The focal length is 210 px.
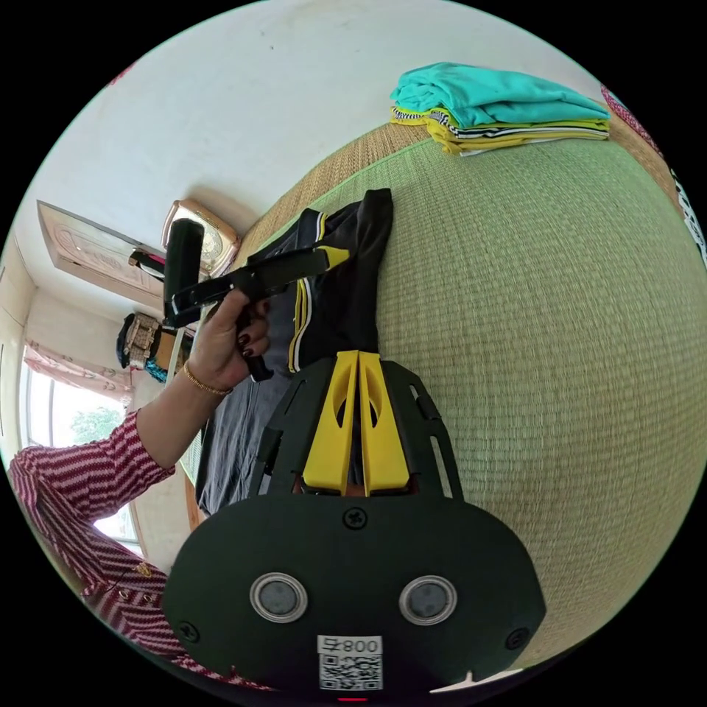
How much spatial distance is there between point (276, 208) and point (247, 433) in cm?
64.2

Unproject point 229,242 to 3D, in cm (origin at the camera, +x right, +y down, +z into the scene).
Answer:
(-49.7, -45.9, 64.4)

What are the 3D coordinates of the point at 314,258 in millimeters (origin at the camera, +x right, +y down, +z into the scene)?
(-36, -90, 168)

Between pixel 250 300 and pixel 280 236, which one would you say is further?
pixel 280 236

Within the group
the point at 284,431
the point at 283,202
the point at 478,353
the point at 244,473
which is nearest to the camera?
the point at 284,431

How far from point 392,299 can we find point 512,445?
151 mm

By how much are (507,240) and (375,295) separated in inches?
5.16

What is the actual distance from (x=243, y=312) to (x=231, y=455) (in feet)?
0.856

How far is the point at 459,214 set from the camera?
15.8 cm

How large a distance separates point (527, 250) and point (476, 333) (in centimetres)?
8.4

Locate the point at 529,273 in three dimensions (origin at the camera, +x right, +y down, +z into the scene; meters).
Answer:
(0.127, -0.063, 0.111)

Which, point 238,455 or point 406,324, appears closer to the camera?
point 406,324

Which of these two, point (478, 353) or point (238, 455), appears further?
point (238, 455)

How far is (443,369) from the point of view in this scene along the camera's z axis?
0.140m

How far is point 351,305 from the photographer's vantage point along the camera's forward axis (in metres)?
0.195

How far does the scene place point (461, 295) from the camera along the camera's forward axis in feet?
0.469

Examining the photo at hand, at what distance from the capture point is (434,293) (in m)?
0.158

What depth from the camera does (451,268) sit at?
15.3 cm

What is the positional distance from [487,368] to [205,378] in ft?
0.820

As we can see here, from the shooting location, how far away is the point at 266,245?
455 mm

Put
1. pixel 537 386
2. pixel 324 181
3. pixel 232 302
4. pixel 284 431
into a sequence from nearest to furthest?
pixel 284 431, pixel 537 386, pixel 232 302, pixel 324 181

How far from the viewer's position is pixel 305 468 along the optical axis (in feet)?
0.204

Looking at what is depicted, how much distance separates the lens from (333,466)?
6.3 centimetres
